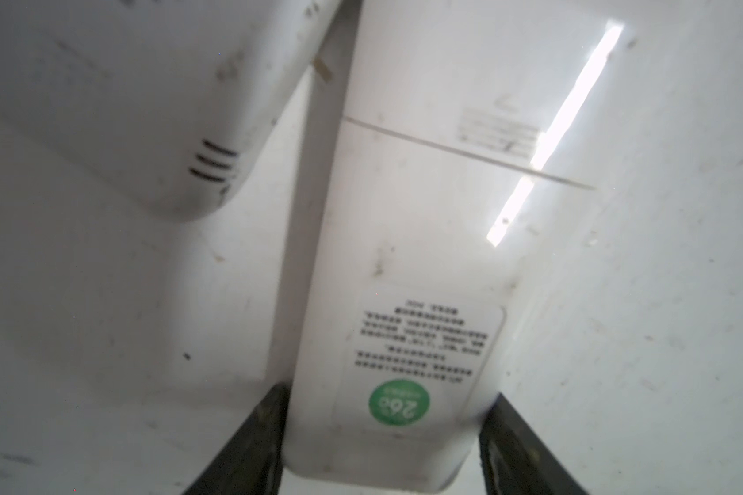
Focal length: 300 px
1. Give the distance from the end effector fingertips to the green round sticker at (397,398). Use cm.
2.1 cm.
